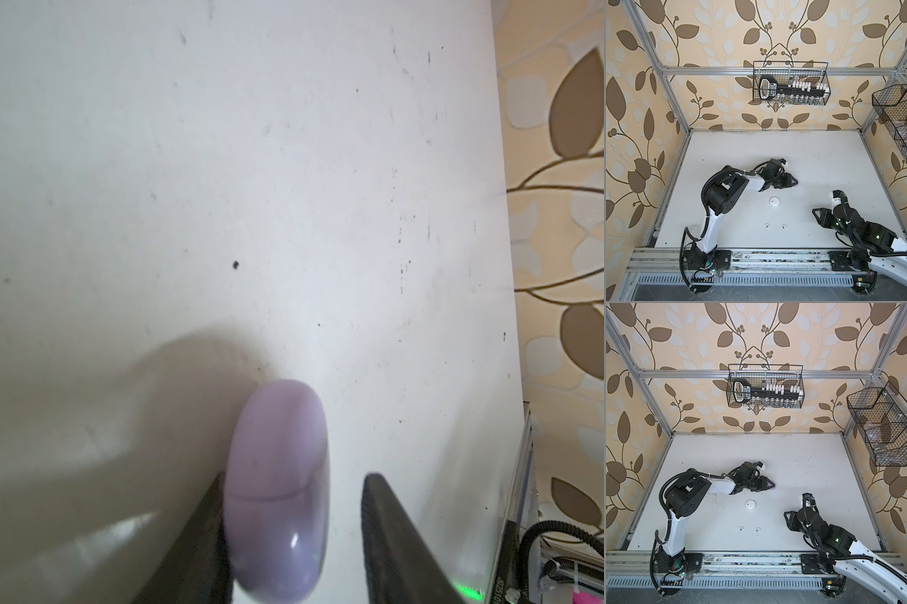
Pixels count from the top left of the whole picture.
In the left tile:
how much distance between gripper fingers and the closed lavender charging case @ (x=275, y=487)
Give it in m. approx. 0.024 m
